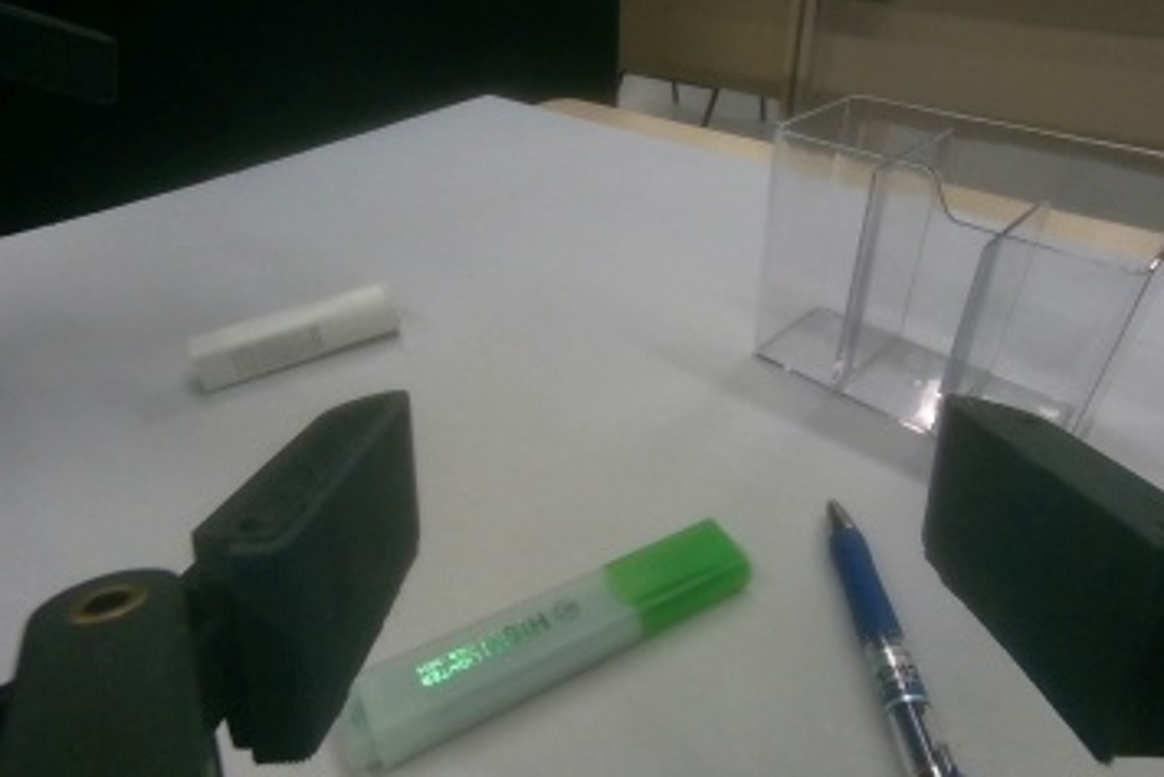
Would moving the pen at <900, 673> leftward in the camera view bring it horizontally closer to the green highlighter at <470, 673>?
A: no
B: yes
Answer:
B
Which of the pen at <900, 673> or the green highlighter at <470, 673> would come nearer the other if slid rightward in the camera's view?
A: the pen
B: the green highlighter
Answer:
B
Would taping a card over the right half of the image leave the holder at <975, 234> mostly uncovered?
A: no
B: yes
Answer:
A
